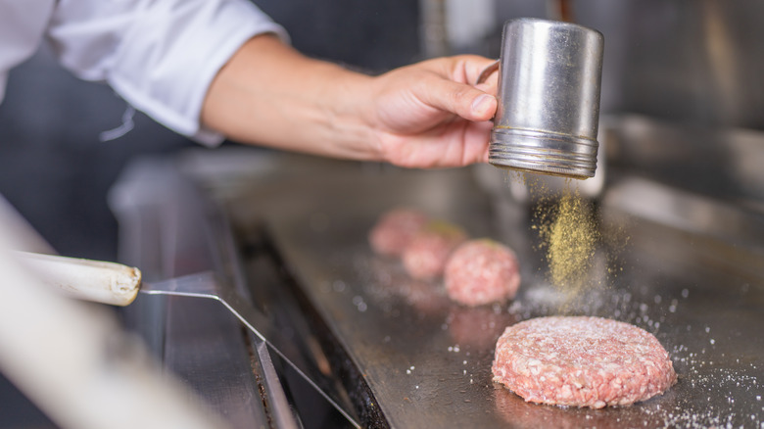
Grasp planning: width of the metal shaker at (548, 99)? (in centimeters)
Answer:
6.1 cm
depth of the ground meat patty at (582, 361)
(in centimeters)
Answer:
56.2 cm
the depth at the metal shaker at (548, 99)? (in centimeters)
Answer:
54.0 cm
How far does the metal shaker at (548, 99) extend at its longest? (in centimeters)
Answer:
9.2 cm
